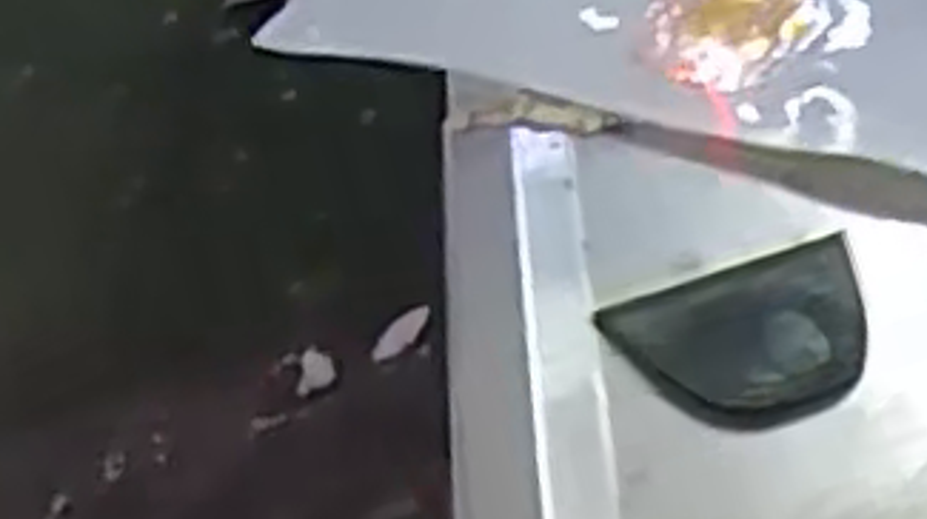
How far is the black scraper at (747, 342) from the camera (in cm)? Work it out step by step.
Edge pixels: (602, 337), (851, 256)
True span ~ 7.9 cm
Apparent span = sqrt((851 - 602)**2 + (337 - 256)**2) = 262 px
Focal length ~ 1640 px
Distance = focal length * true span / apparent span = 1640 * 7.9 / 262 = 49.5 cm
